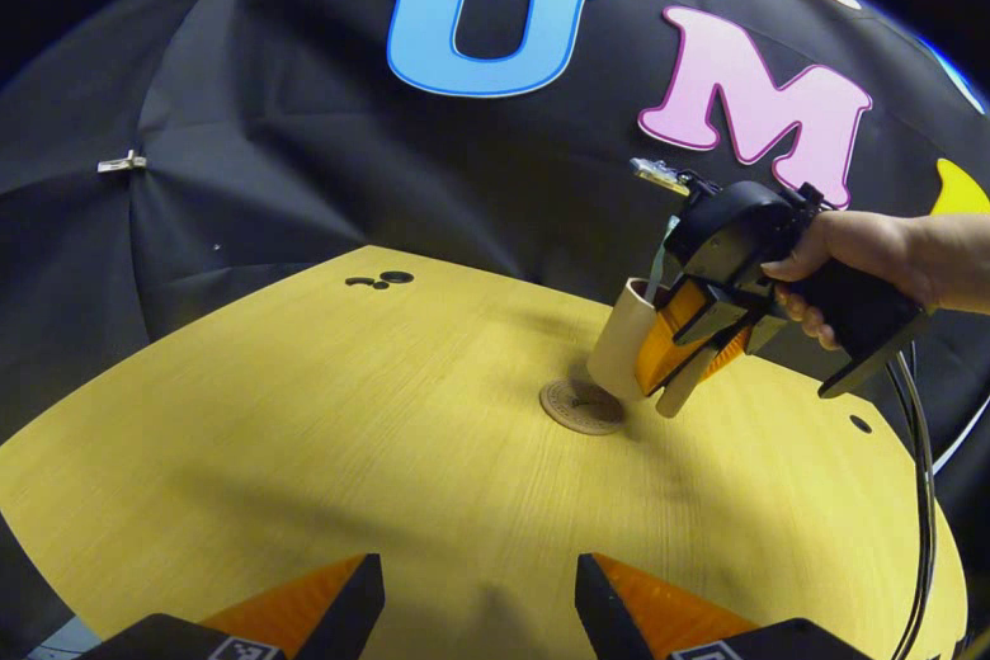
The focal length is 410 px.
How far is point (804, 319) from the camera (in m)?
0.215
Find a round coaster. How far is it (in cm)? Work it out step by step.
Position in the image: (574, 401)
Edge pixels: (540, 392), (624, 420)
Apparent size = sqrt((624 - 540)^2 + (420 - 392)^2) = 89 px
Physical size: about 9.2 cm
Depth = focal length * physical size / apparent size = 410 * 9.2 / 89 = 42.4 cm
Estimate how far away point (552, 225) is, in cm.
60.9
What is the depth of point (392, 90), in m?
0.468
